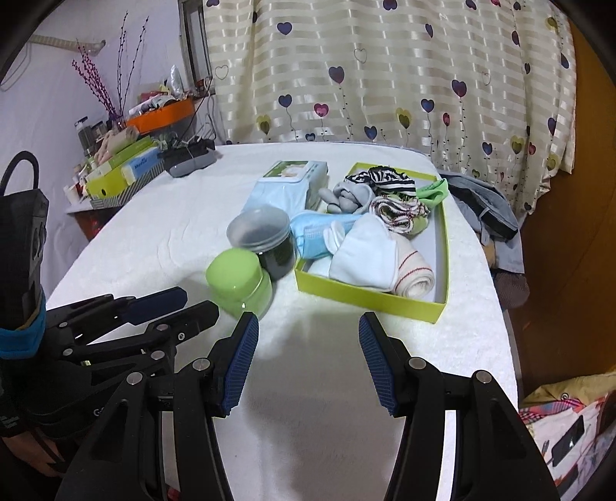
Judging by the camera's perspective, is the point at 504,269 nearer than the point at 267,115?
Yes

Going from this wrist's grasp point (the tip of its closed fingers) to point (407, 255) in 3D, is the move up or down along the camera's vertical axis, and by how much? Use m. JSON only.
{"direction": "up", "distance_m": 0.040}

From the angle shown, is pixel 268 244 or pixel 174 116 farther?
pixel 174 116

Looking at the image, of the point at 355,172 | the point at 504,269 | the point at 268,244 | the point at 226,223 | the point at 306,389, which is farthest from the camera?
the point at 504,269

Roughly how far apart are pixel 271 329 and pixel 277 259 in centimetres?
7.3

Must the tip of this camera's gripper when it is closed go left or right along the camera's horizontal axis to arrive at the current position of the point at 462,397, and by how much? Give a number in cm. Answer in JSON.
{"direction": "right", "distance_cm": 5.4}

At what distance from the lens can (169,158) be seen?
515mm

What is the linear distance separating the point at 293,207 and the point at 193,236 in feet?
0.582

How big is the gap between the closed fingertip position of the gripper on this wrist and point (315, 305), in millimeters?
113

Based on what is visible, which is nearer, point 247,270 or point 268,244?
point 247,270

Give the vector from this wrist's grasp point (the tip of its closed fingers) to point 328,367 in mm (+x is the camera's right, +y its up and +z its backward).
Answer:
(18, -59, -63)

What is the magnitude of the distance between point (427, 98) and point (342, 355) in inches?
30.78

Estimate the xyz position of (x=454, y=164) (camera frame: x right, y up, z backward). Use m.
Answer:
(0.577, 0.368, -0.740)

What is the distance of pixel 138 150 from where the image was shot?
59.6 cm

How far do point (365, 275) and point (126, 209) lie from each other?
23.82 inches

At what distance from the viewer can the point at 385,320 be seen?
21.9cm

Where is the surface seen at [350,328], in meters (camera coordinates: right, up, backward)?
(0.042, -0.067, -0.218)

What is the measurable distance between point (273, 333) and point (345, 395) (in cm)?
9.1

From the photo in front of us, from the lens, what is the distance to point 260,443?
14.6 cm

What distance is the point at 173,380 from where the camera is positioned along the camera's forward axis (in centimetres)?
7.0

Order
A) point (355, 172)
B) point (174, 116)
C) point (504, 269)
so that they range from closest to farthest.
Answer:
point (355, 172), point (504, 269), point (174, 116)

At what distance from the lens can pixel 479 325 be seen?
0.196 meters

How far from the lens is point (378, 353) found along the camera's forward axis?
8.9 cm

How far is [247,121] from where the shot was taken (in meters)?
0.701

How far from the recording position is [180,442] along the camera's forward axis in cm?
4.2

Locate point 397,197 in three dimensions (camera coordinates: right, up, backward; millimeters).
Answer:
(100, 67, -242)

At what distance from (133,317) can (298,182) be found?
24.7 cm
